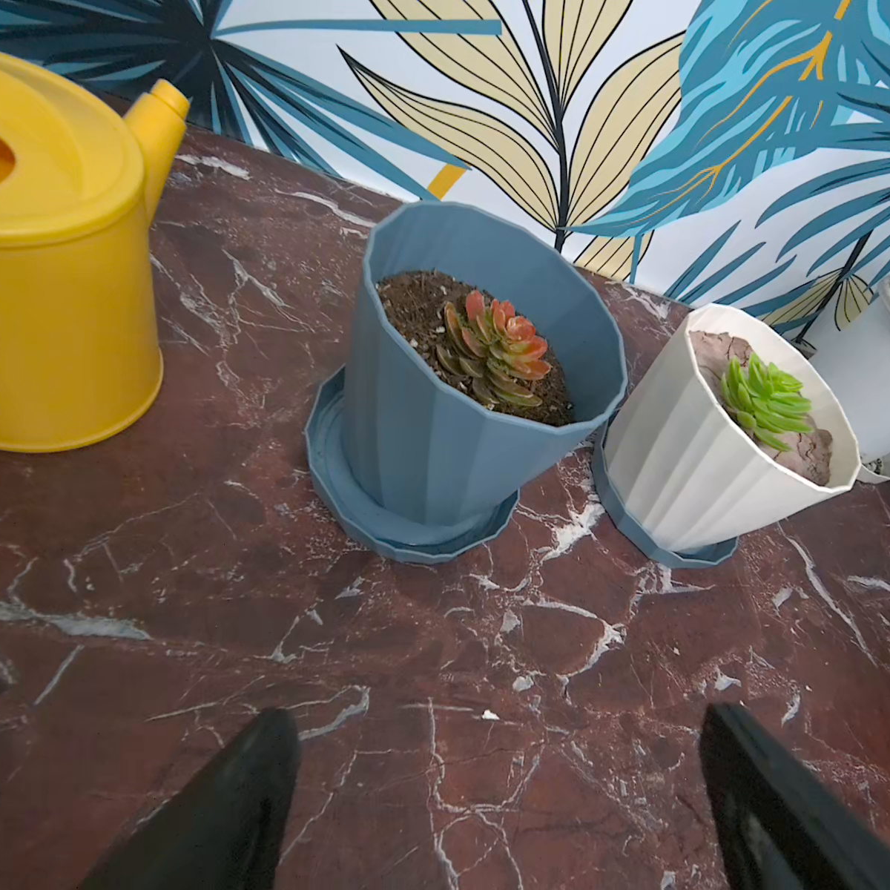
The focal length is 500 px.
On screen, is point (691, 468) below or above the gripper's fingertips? above
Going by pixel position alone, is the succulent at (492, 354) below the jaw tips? no
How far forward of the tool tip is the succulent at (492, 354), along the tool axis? approximately 18 cm
